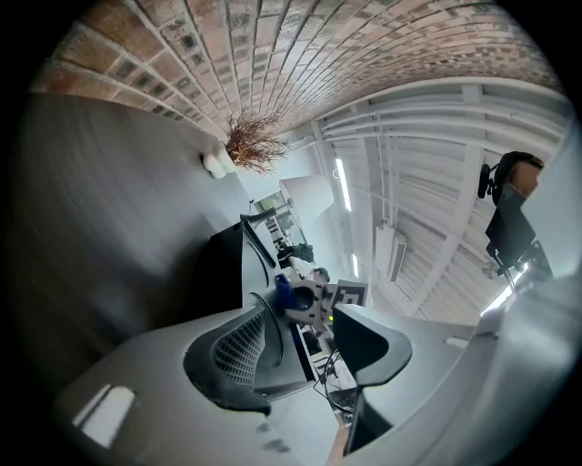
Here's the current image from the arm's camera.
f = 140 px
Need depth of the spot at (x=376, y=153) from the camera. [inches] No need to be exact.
Its depth is about 77 in.
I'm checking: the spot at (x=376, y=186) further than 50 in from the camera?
yes
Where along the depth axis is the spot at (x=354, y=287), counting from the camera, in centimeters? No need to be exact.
It's roughly 22 cm from the lens.
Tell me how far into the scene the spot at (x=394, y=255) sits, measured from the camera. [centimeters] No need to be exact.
246 cm, roughly.
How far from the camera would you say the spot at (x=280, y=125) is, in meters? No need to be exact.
Somewhere near 1.74 m.
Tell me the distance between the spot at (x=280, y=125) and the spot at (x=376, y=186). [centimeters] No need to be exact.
About 200 cm.
